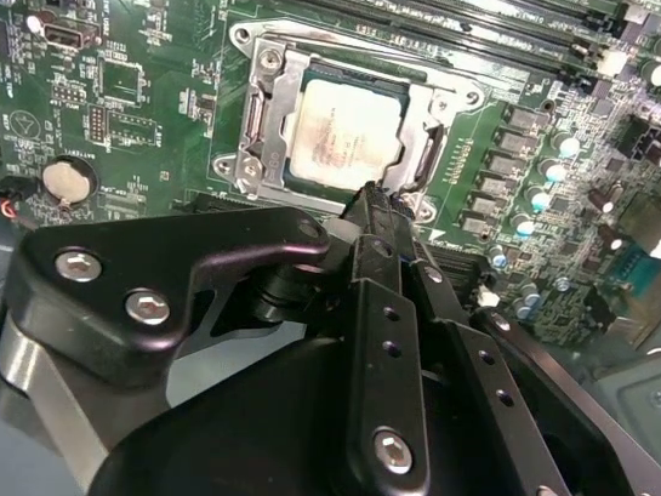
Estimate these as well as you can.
[INFO] the point at 17,446 distance to camera: 0.16 meters
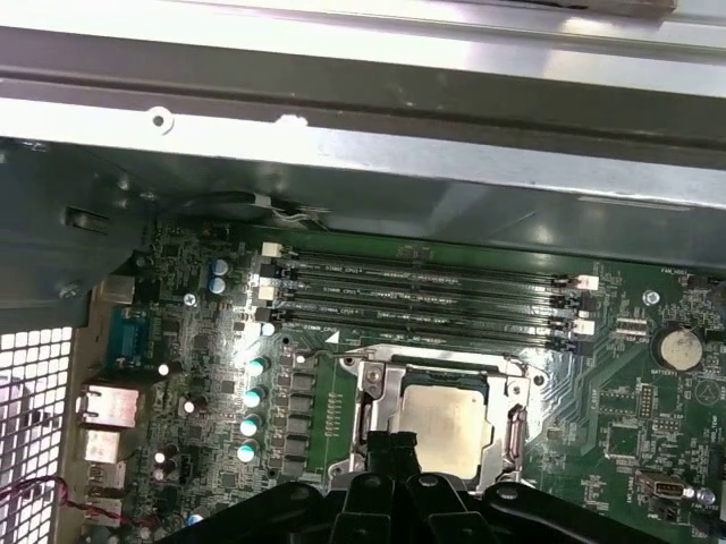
[INFO] the point at 505,48 distance to camera: 0.25 meters
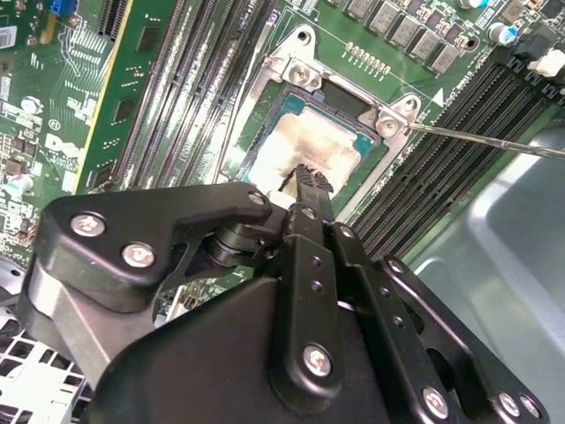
[INFO] the point at 180,247 distance to camera: 0.10 meters
